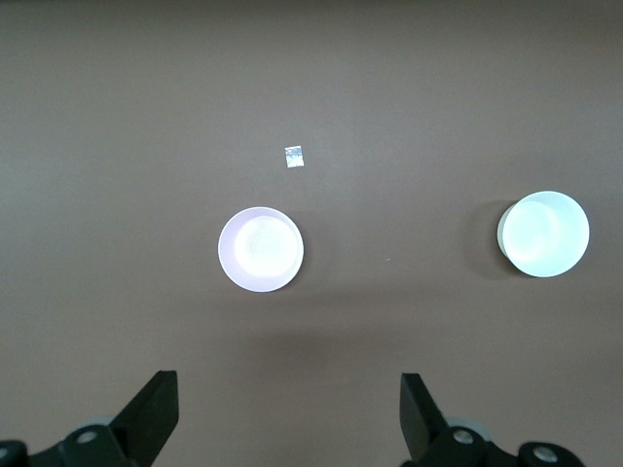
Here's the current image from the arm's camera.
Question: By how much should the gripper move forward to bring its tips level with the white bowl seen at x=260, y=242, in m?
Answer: about 0.407 m

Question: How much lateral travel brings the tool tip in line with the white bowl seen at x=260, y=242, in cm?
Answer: 7.2 cm left

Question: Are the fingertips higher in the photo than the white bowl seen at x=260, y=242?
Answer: no

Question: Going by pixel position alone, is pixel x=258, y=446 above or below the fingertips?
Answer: below

